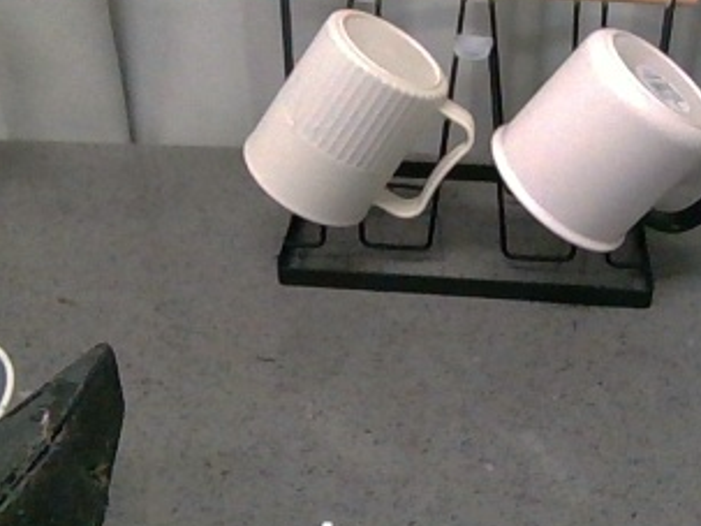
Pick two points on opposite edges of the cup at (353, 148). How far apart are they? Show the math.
Physical size ≈ 11.2 cm
Opposite edges: (306, 216), (422, 49)
Size in the image = √((422 − 306)² + (216 − 49)²) = 203 px
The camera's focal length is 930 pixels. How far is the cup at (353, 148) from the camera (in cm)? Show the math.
Depth = focal length × physical size / size in the image = 930 × 11.2 / 203 = 51.3 cm
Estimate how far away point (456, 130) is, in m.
0.603
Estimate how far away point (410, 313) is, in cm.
53.9
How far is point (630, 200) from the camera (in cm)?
47.6
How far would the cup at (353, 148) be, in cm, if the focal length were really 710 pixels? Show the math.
Depth = focal length × physical size / size in the image = 710 × 11.2 / 203 = 39.2 cm
